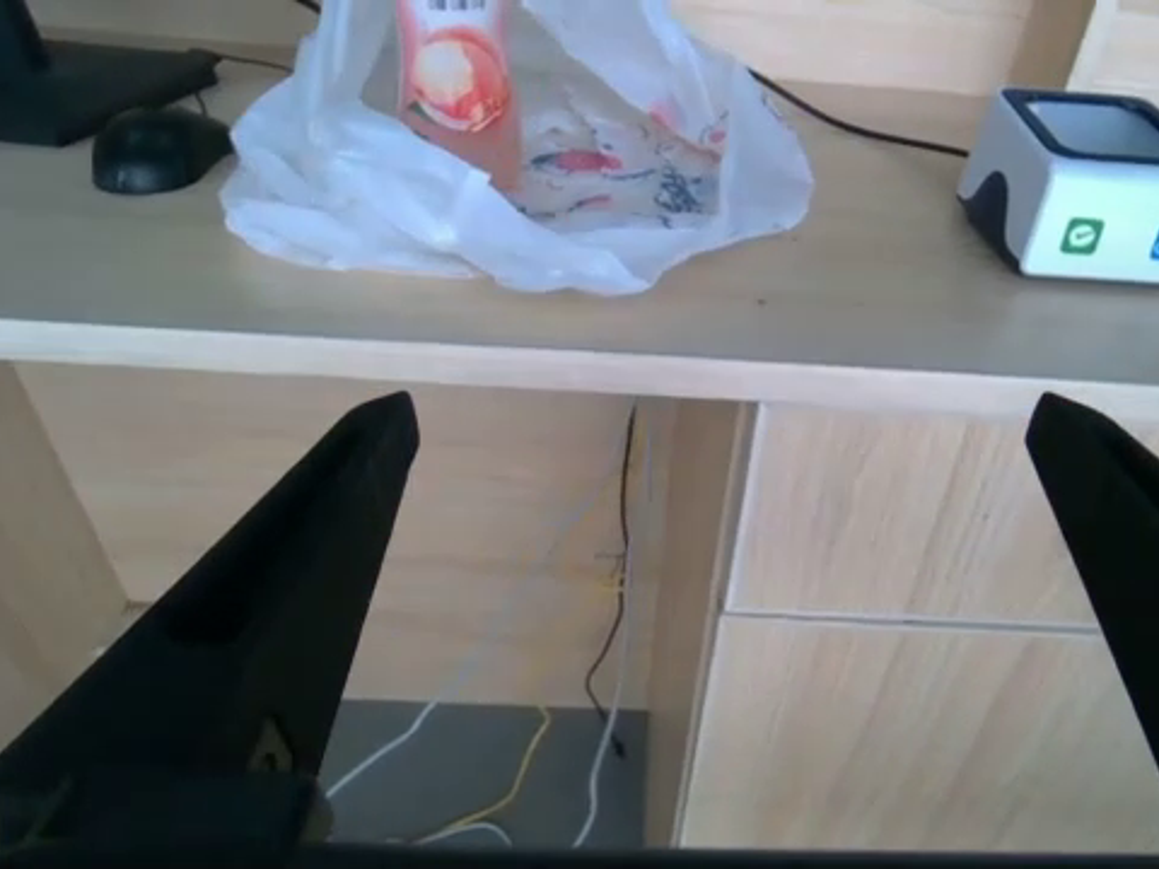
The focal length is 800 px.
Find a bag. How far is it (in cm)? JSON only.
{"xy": [662, 170], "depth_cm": 47.8}
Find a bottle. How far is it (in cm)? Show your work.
Pixel: (455, 85)
Opposite edges: (401, 97), (512, 92)
Size in pixels = √((512 - 401)² + (97 - 92)²) = 111 px
Real size ≈ 5.7 cm
Distance from the camera = focal length × real size / size in pixels = 800 × 5.7 / 111 = 41.1 cm
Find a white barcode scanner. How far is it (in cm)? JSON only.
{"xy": [1097, 194], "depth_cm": 38.2}
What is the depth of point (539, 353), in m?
0.319
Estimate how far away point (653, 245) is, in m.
0.343
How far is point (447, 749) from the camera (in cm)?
119.9
